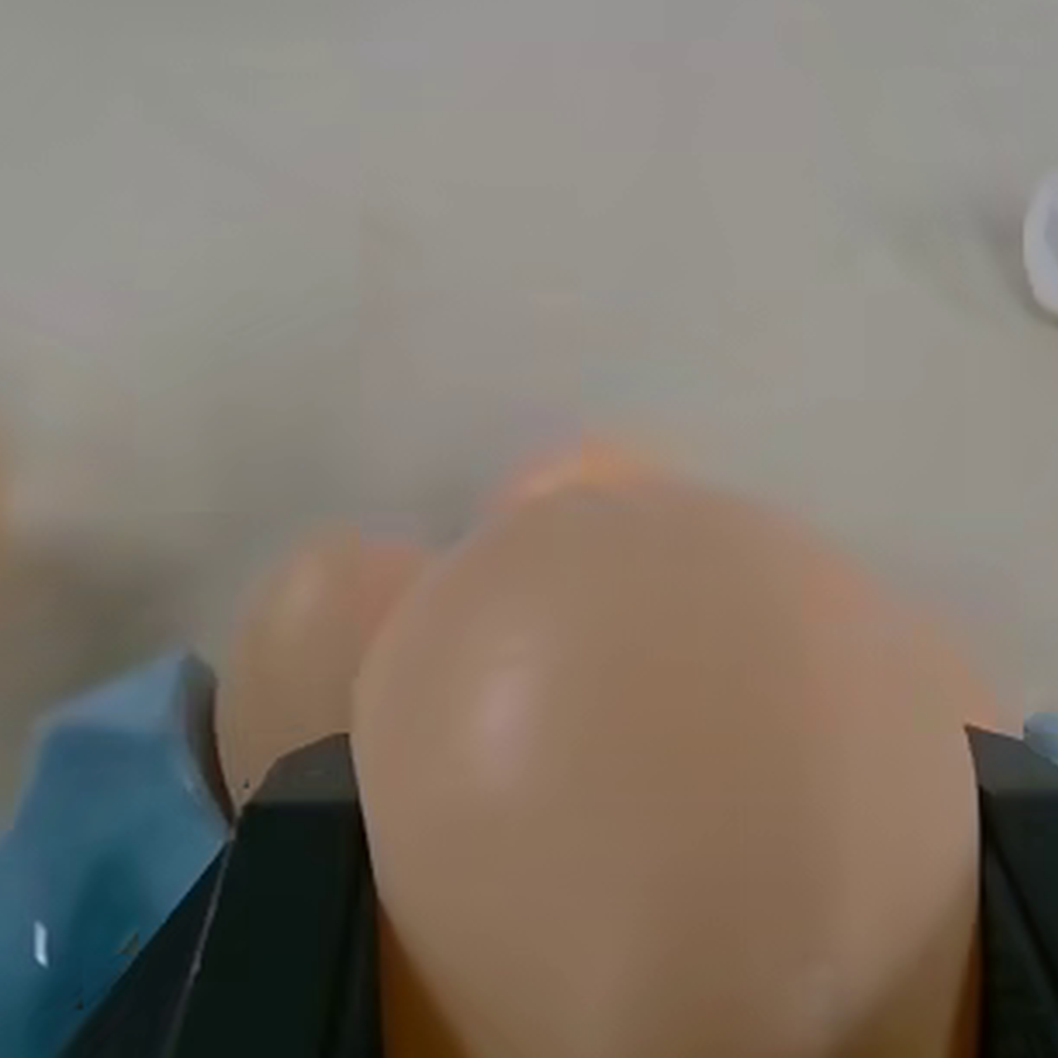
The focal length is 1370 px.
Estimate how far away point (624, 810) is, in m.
0.067
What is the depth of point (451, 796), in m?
0.070
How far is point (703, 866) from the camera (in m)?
0.066
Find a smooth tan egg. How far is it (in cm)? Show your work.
Pixel: (662, 748)
Opposite edges: (391, 936), (975, 872)
Apparent size = sqrt((975 - 391)**2 + (936 - 872)**2) = 587 px
Physical size ~ 3.1 cm
Depth = focal length * physical size / apparent size = 1370 * 3.1 / 587 = 7.2 cm
